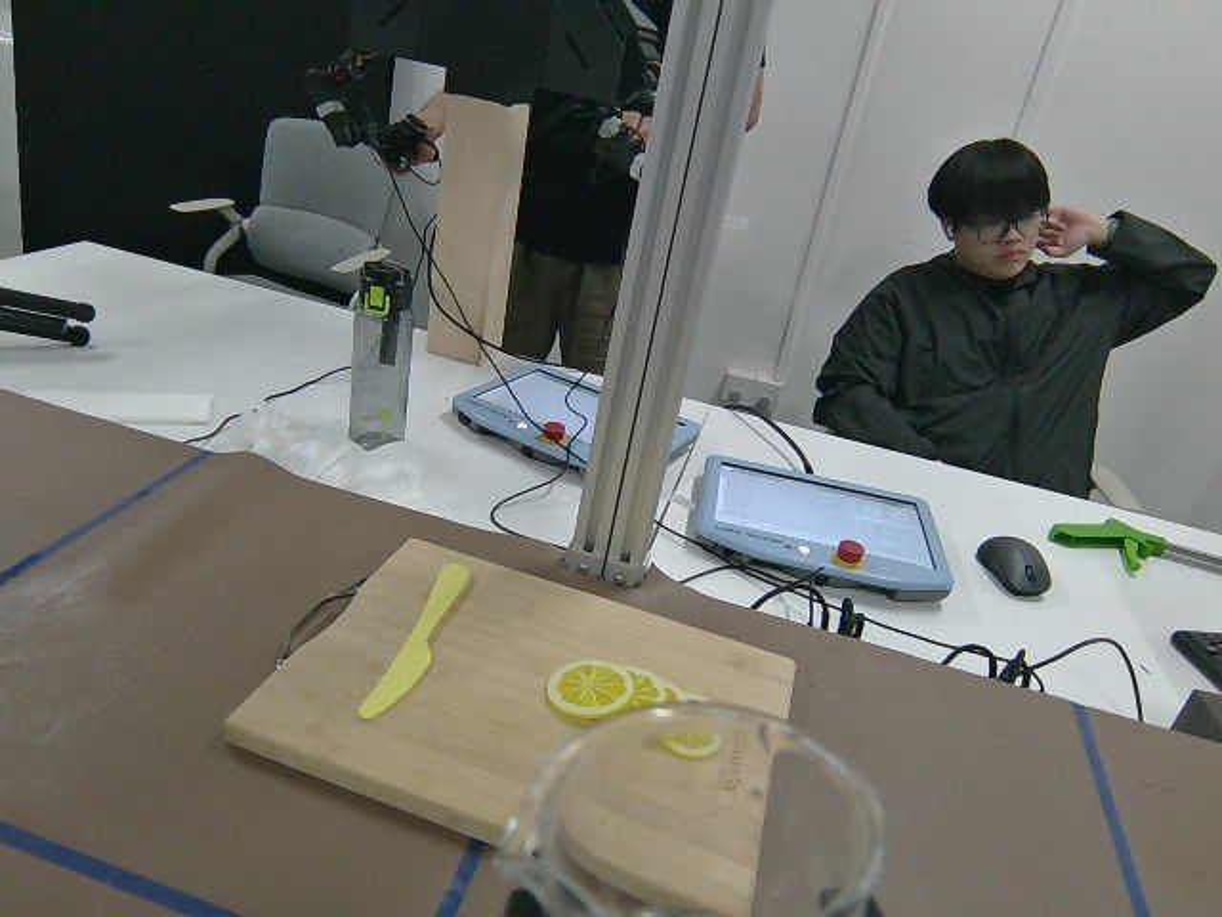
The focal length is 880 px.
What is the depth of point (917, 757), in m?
0.633
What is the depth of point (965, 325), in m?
1.726
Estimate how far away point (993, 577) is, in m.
1.088
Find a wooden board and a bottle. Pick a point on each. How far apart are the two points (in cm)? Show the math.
Wooden board: at (451, 755), depth: about 54.0 cm
Bottle: at (384, 300), depth: about 100.0 cm
Difference in the image plane: about 39.3 cm
Depth difference = 100.0 - 54.0 = 46.0 cm
Total distance = sqrt(difference in the image plane^2 + depth difference^2) = sqrt(39.3^2 + 46.0^2) = 60.5 cm
